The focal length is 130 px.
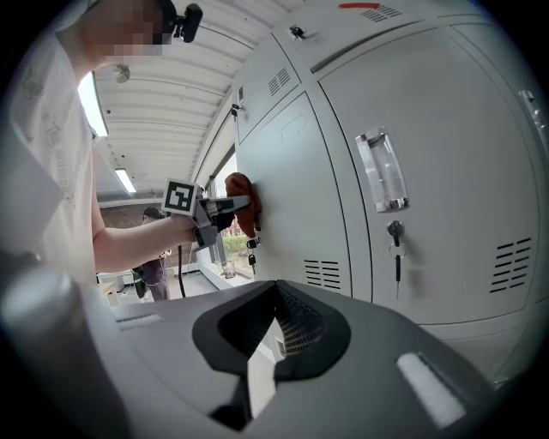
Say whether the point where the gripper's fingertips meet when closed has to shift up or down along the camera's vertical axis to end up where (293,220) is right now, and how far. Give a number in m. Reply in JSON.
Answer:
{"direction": "up", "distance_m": 0.049}

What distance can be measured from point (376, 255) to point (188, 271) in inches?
186.99

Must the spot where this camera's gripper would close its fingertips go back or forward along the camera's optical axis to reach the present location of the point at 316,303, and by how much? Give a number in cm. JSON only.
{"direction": "back", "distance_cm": 3.9}

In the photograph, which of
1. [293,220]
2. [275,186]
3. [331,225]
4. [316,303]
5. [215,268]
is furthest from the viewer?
[215,268]

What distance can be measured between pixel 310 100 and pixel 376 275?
299 millimetres

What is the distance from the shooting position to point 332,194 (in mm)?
180

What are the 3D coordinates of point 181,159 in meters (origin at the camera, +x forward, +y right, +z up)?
(2.459, -2.150, 1.371)

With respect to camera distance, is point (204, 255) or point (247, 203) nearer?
point (247, 203)

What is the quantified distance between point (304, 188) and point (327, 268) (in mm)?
140

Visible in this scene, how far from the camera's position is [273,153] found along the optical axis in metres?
0.266

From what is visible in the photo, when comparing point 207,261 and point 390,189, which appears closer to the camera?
point 390,189

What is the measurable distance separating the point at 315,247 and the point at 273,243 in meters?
0.109

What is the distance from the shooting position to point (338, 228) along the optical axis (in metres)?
0.178

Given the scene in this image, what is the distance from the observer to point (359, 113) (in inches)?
5.11

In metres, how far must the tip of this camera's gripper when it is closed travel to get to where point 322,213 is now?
0.135

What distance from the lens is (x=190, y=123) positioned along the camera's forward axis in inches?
64.37

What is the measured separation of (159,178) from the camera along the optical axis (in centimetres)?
288.4

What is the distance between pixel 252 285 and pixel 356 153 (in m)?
0.194

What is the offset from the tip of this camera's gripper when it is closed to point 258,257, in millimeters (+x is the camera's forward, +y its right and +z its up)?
(238, -37, -55)

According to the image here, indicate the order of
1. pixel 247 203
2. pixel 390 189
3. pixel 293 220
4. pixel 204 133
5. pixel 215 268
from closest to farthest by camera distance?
pixel 390 189, pixel 293 220, pixel 247 203, pixel 204 133, pixel 215 268

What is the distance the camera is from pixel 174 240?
0.239 meters

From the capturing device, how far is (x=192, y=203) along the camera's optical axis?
0.229 metres

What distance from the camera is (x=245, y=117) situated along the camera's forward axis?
34.4 cm

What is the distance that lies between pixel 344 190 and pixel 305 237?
0.335 feet

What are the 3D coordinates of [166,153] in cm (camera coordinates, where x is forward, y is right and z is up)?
(209.4, -227.4, 138.1)

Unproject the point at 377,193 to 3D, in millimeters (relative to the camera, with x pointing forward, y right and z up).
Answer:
(134, 126, 31)
